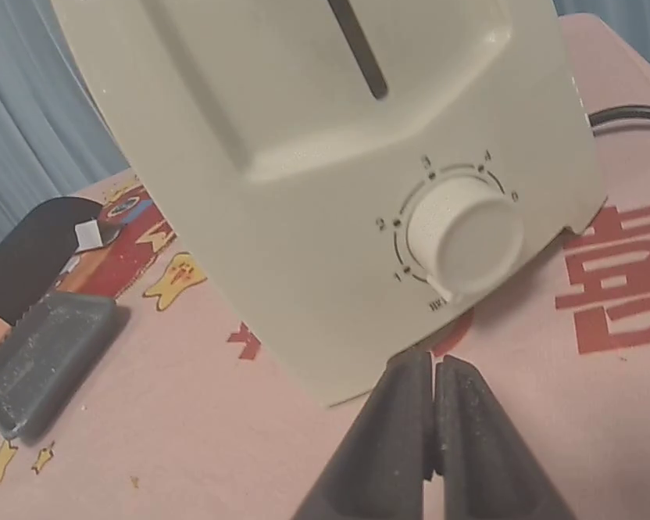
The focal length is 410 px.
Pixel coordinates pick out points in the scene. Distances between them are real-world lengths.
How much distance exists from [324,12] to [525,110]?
60mm

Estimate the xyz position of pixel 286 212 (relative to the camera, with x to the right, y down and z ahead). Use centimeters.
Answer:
(-0.9, -1.1, 9.6)

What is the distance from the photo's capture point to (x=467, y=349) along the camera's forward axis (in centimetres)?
12.4

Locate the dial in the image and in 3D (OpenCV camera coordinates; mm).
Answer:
(465, 238), at (34, -4, 97)

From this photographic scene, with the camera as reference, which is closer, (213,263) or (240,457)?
(213,263)

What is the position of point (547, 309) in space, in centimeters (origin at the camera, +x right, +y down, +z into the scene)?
(6.8, 1.8, 11.7)

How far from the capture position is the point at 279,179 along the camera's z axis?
0.299ft

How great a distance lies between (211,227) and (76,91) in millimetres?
1760

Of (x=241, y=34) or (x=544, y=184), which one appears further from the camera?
(x=544, y=184)

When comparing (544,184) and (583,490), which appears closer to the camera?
(583,490)

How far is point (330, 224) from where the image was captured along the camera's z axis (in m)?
0.098

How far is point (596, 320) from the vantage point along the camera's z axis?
10.4 centimetres

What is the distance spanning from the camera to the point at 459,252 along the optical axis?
98mm

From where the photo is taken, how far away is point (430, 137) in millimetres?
90

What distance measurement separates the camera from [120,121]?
8.3cm

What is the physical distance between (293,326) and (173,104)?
0.210ft

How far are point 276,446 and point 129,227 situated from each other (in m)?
0.352

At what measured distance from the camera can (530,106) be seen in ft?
0.313
